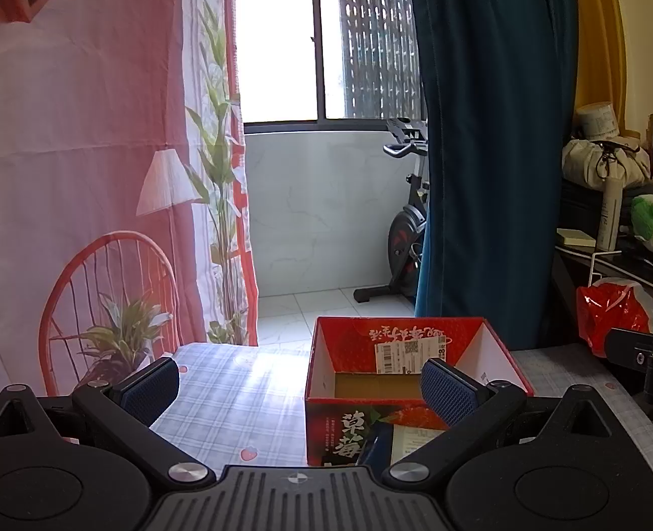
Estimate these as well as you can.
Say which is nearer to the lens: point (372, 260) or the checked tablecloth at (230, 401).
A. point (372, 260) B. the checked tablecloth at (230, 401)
B
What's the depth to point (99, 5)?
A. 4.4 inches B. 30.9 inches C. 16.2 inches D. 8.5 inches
C
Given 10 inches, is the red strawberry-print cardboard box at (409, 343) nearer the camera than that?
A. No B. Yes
A
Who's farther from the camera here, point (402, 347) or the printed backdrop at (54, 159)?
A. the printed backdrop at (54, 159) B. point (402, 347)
B
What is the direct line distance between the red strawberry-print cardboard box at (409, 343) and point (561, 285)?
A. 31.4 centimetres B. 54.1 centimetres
B
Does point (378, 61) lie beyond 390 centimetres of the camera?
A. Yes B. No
B
